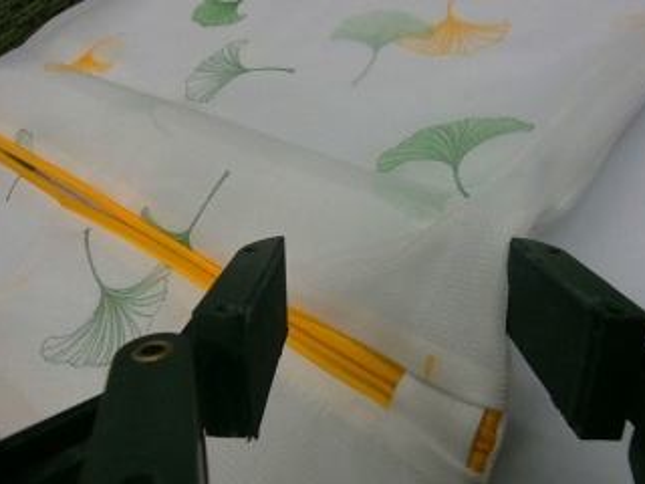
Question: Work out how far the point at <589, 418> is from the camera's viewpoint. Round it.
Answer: 3 inches

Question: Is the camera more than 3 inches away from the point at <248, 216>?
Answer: Yes

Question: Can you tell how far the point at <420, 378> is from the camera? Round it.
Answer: 5 inches

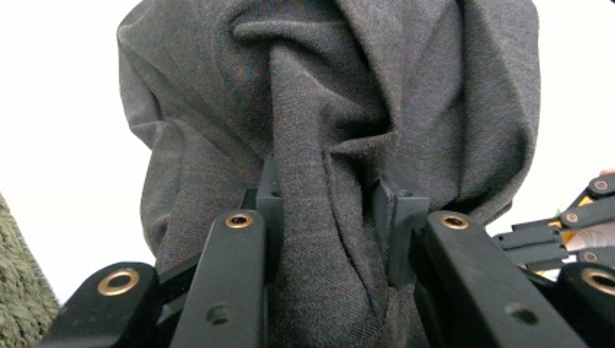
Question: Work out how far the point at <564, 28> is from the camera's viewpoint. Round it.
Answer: 12 inches

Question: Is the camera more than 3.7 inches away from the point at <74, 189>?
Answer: Yes

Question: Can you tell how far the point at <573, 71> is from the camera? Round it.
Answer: 11 inches

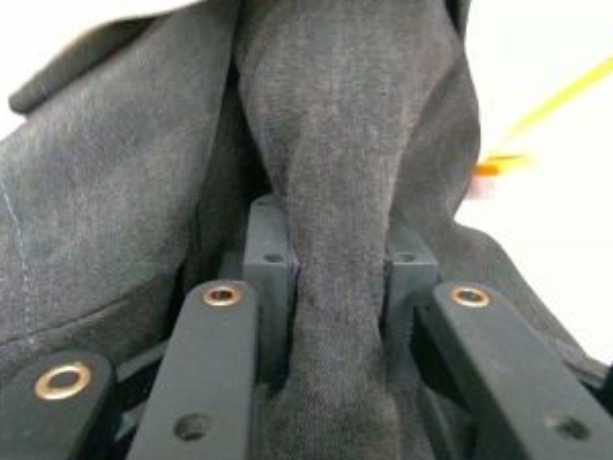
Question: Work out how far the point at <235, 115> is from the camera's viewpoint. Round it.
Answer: 4 inches

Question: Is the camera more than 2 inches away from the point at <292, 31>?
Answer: Yes

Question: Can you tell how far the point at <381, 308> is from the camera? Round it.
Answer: 3 inches

